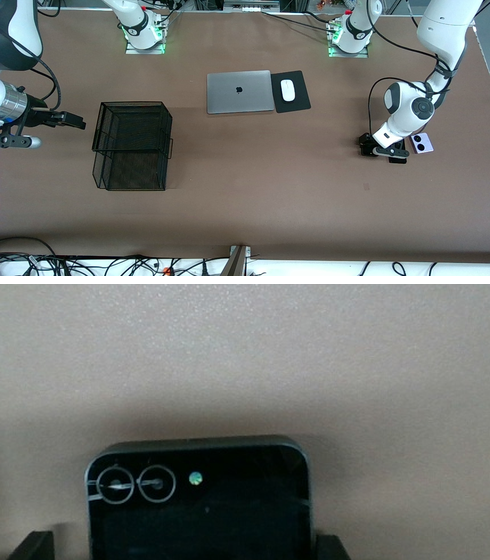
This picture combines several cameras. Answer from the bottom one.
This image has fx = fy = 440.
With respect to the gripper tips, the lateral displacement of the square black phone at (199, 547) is 6 millimeters to the right.
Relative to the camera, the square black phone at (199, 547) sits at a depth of 136 millimeters.
